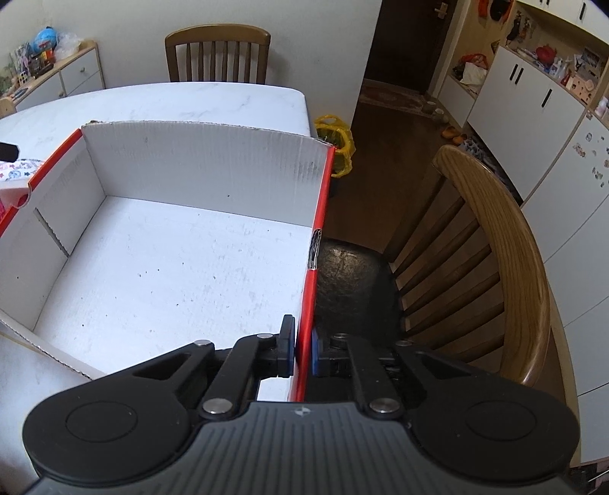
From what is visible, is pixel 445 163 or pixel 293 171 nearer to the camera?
pixel 293 171

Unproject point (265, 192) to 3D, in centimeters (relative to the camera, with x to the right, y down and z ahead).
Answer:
(-3.7, -5.5, 26.1)

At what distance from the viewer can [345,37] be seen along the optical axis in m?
0.92

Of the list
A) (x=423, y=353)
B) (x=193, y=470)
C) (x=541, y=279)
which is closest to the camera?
(x=193, y=470)

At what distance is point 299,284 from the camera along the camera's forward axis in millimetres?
262

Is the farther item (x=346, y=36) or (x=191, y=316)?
(x=346, y=36)

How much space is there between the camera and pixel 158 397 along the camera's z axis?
0.05m

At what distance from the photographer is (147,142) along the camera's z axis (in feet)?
0.70

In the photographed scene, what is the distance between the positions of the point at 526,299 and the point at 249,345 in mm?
350

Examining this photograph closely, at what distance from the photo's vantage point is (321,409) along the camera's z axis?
2.13 inches

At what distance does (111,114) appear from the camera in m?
0.41

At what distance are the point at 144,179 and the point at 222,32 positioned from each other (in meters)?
0.97

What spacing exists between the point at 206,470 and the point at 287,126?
0.45 metres

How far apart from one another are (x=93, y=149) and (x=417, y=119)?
8.080ft

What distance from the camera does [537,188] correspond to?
1263mm

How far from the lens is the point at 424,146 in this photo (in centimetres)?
186.8

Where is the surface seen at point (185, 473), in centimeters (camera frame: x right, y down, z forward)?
(-2.0, 3.6, 3.3)
